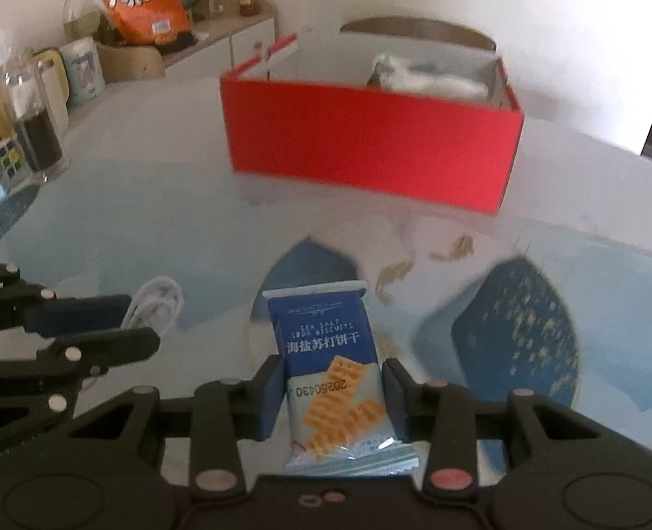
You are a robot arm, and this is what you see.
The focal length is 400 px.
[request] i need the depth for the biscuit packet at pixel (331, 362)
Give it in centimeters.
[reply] 14.1
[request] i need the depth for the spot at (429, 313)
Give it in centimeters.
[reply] 27.6
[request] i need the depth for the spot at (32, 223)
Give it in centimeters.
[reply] 36.8
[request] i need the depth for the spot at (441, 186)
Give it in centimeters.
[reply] 35.4
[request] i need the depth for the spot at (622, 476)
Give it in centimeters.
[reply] 4.7
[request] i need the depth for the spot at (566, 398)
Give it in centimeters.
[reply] 22.1
